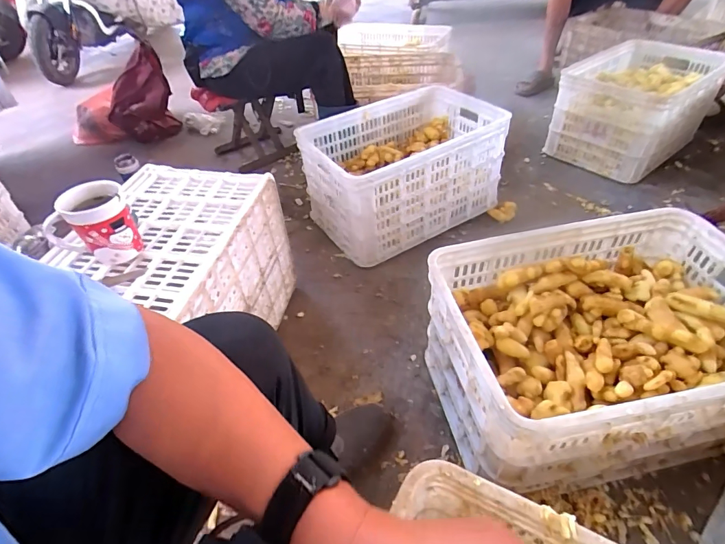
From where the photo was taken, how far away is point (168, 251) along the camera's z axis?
70.1 cm

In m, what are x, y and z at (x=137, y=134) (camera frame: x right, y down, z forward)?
(-1.001, -0.613, 1.820)

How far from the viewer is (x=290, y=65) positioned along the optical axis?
4.095ft

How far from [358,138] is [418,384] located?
2.604 feet

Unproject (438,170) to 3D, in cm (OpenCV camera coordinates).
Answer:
(19.9, -26.5, 107.0)

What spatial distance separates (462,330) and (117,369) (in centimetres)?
47.2

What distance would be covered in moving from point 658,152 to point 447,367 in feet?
3.904

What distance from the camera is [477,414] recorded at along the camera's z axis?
63.1cm

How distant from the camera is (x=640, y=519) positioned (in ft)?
2.145

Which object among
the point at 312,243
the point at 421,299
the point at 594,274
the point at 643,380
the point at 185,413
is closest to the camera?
the point at 185,413

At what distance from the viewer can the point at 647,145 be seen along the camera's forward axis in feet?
4.178

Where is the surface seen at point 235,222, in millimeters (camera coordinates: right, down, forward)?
(-231, -89, 742)

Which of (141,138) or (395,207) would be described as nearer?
(395,207)

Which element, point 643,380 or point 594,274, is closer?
point 643,380

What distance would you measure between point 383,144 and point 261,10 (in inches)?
19.63

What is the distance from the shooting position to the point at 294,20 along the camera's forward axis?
115.6 cm

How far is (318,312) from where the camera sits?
1.031 m

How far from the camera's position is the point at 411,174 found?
1022mm

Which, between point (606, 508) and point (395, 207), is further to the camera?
point (395, 207)

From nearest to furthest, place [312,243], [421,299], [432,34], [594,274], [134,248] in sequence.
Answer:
[134,248], [594,274], [421,299], [312,243], [432,34]

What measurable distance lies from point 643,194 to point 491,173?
53.4cm

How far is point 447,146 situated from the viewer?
1.028 meters

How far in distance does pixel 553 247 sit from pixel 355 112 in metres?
0.728
